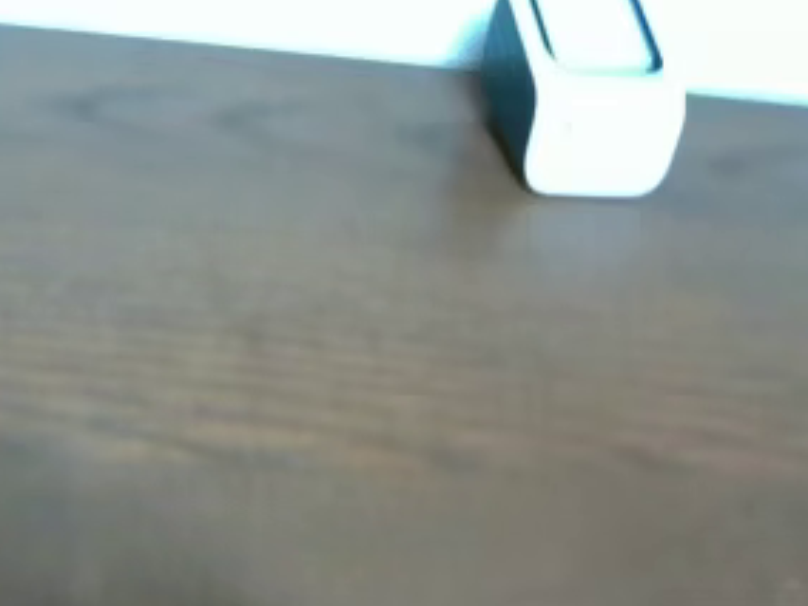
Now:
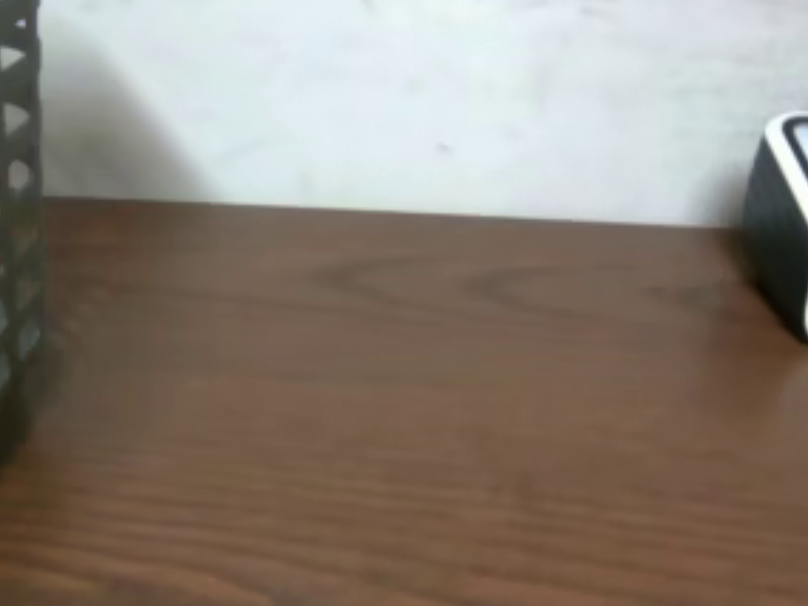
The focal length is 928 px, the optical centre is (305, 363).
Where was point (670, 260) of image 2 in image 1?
[411, 98]
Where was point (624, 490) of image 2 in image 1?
[345, 333]
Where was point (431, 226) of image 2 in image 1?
[182, 53]
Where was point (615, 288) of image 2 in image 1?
[360, 128]
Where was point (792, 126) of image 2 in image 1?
out of view
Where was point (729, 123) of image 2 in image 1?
out of view
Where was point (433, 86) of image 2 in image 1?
out of view
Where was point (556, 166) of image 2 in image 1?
out of view
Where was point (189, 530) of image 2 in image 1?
out of view
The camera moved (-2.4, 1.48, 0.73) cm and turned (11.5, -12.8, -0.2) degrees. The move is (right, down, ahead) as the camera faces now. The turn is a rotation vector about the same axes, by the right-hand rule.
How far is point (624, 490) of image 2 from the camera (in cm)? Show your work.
In image 1: (345, 333)
Lens distortion: small
Without the rotation = (345, 333) rotated by (-11.5, 12.8, 0.2) degrees = (561, 524)
Disparity in x = 561 - 624 = -63 px
Pixels from centre = 561 - 305 = 256 px
Depth = (focal length * move right - pixels from centre * move ahead) / disparity = (928 * (-2.4) - 256 * 0.73) / (-63) = (-2227.2 - 186.88) / (-63) = -2414.08 / (-63) = 38.3 cm
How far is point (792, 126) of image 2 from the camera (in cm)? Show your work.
In image 1: out of view, so can't triangulate
Depth ~ 50.6 cm
